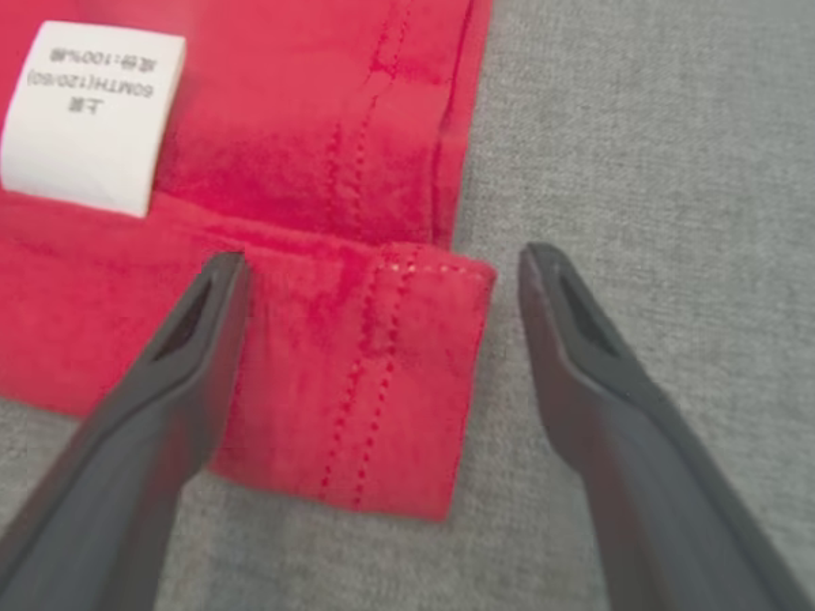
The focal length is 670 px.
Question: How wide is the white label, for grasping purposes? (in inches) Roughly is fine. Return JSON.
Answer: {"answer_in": 1}

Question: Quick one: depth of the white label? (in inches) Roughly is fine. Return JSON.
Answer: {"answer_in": 4}

